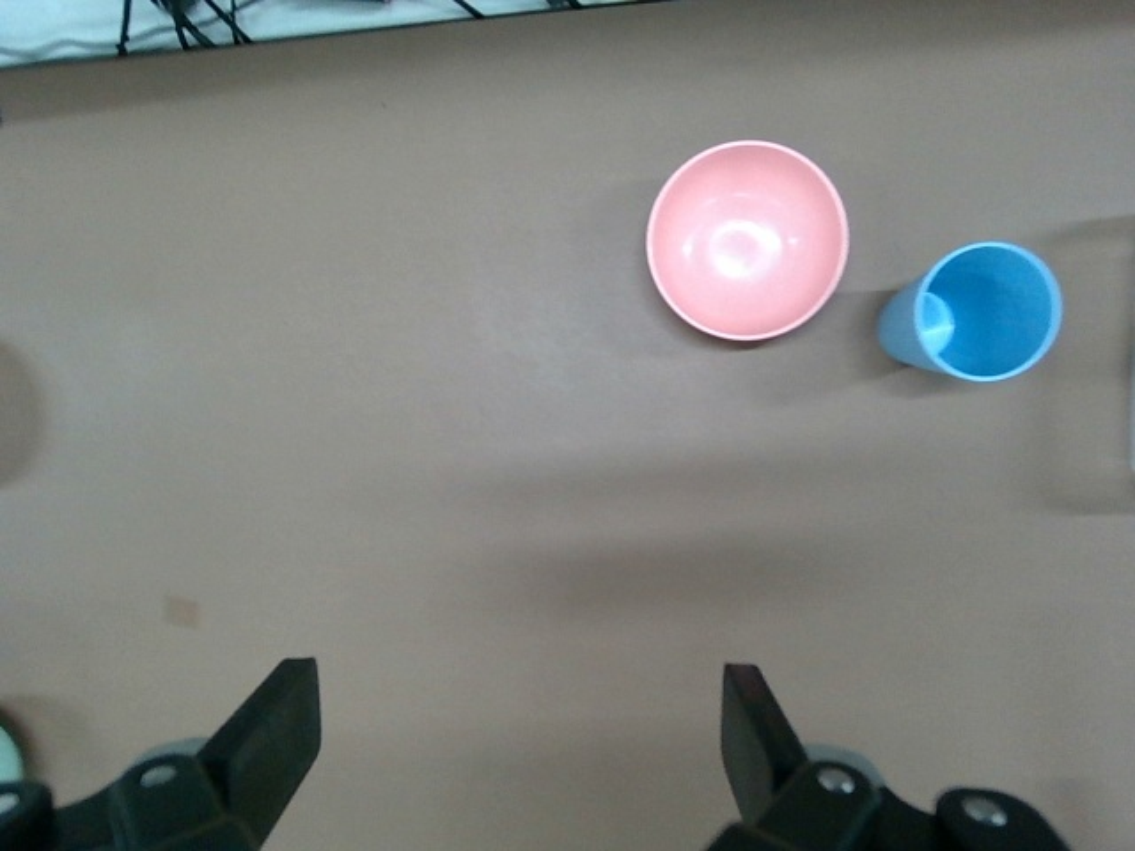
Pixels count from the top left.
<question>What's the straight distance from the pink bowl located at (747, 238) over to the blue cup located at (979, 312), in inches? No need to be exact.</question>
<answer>7 in</answer>
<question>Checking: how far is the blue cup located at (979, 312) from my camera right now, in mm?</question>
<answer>471 mm</answer>
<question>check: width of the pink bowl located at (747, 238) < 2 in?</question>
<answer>nope</answer>
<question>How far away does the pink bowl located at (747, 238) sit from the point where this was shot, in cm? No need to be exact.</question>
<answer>51 cm</answer>
